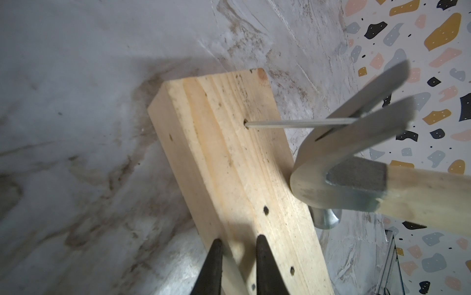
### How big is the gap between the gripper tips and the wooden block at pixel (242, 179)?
roughly 37 mm

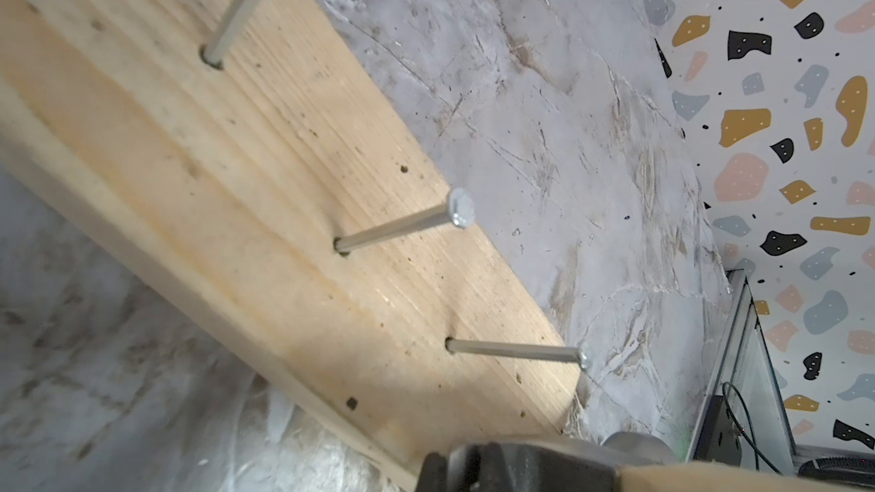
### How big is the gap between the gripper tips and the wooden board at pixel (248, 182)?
roughly 79 mm

